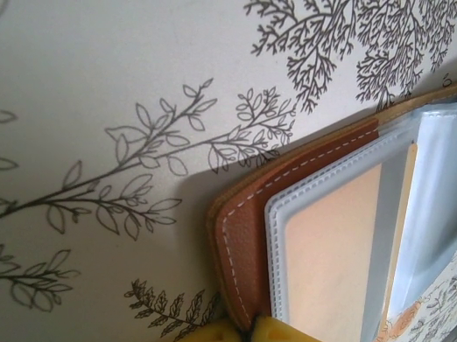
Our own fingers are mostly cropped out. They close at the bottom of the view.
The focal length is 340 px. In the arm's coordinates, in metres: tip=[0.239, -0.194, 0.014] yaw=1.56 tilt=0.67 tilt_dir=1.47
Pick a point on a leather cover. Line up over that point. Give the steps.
Leather cover: pixel (235, 216)
Spot straight below the gripper: (238, 327)
Error right in the image ≈ -0.006 m
Error up in the image ≈ 0.042 m
Image right, in the arm's axes = (cos(yaw), sin(yaw)) = (cos(1.56), sin(1.56)) = (0.011, 1.000)
Image up, in the arm's axes = (-sin(yaw), cos(yaw)) = (-1.000, 0.011)
Move = error right × image right + error up × image up = -0.006 × (0.011, 1.000) + 0.042 × (-1.000, 0.011) = (-0.042, -0.006) m
Goal = tip + move = (0.239, -0.194) + (-0.042, -0.006) = (0.197, -0.200) m
Distance to move = √((-0.042)² + (-0.006)²) = 0.042 m
Already lined up (within 0.02 m)? 0.042 ≥ 0.02, so no
